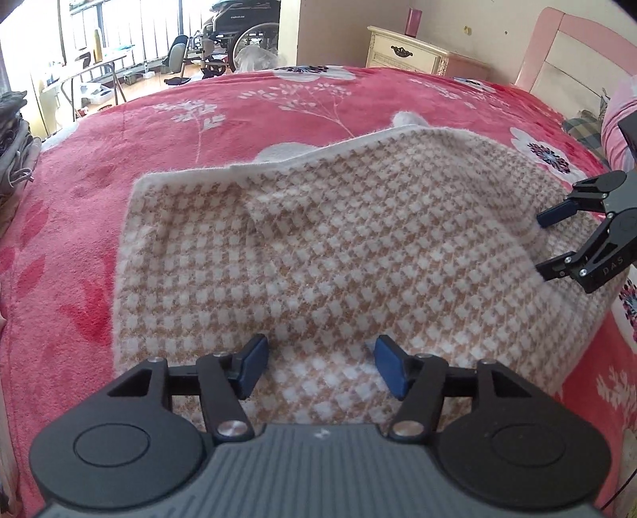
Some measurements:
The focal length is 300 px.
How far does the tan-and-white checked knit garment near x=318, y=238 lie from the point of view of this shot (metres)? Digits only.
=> 0.179
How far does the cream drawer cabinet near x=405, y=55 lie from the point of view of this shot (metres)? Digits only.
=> 1.077
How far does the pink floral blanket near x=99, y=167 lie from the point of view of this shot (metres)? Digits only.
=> 0.306
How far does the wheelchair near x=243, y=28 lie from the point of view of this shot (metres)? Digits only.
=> 1.399
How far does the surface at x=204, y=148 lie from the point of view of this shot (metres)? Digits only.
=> 0.335
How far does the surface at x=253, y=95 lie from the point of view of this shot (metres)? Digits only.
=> 0.445
